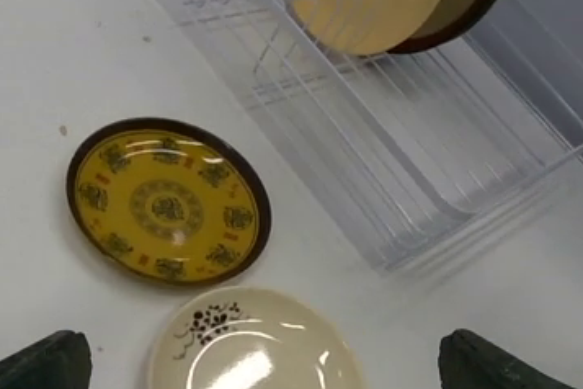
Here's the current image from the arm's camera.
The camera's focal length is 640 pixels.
Q1. Does the cream plate near (253, 380) lie more than 0.2 m away from the gripper's fingertips in a direct line?
A1. Yes

Q2. quick one: does the small dark brown-and-gold plate near (173, 206) have to move left or right to line up with the gripper?
A2. Right

Q3. Will the fingertips go beyond the small dark brown-and-gold plate near (173, 206) if the gripper is pushed forward 0.1 m?
A3. No

